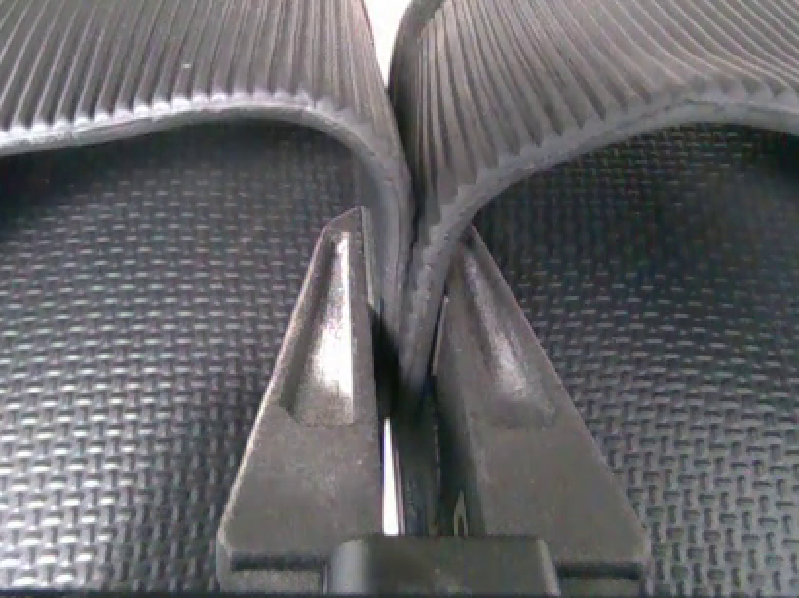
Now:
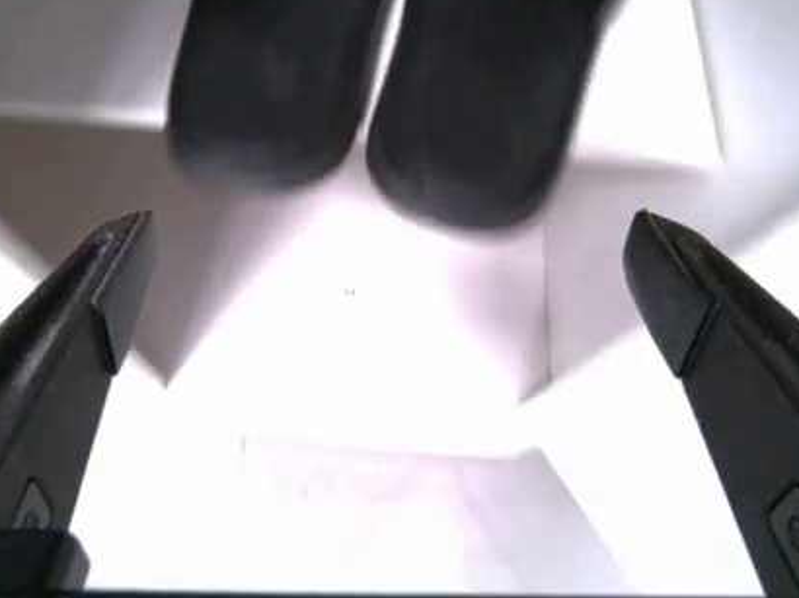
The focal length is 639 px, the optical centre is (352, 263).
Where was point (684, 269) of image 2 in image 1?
on the gripper
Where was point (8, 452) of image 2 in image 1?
on the gripper
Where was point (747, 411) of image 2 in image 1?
on the gripper
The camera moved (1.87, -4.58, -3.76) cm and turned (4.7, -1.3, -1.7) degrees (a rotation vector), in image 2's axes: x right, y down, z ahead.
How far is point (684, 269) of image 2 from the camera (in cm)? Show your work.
Same point in image 1: it moves with the camera, so can't triangulate
Depth by eye ≈ 10.7 cm
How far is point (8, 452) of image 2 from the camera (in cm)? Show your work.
Same point in image 1: it moves with the camera, so can't triangulate
Depth by eye ≈ 7.1 cm
